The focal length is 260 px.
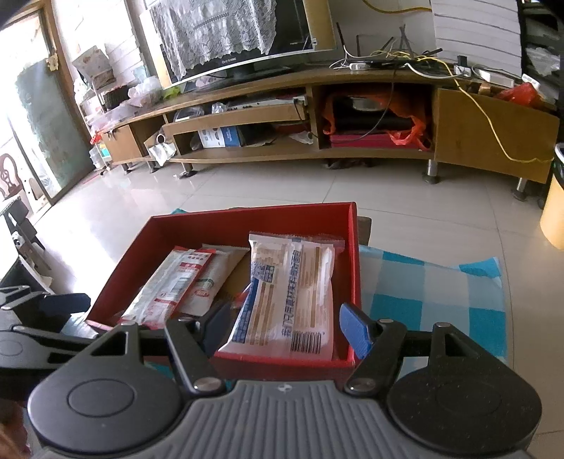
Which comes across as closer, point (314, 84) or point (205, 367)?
point (205, 367)

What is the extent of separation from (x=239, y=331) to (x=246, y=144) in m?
0.982

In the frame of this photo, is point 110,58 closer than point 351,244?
No

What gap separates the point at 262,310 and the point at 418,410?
7.39 inches

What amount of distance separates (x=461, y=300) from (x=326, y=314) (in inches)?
6.27

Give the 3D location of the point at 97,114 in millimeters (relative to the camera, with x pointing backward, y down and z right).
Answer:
(-1470, -1013, -1448)

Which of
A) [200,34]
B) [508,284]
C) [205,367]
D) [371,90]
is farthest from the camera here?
[200,34]

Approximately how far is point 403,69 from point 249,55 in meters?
0.615

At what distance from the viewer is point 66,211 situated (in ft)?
5.178

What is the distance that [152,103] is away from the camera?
4.080 ft

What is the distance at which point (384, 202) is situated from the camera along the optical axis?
802 millimetres

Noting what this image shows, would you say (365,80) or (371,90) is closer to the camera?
(365,80)

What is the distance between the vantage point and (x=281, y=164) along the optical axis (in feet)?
3.650

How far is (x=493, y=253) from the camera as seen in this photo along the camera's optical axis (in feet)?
1.850

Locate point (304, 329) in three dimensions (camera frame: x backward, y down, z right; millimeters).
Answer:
(-211, 70, 17)

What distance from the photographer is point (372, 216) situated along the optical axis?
767 millimetres

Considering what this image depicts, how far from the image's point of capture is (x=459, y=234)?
2.098ft

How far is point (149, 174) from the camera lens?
4.780 ft

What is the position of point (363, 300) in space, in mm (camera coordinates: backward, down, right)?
(-269, 59, 85)

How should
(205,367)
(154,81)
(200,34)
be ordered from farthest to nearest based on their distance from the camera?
(154,81), (200,34), (205,367)

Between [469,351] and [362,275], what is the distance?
235 mm

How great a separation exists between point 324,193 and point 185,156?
0.707 metres

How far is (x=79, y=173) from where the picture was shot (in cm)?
206.7
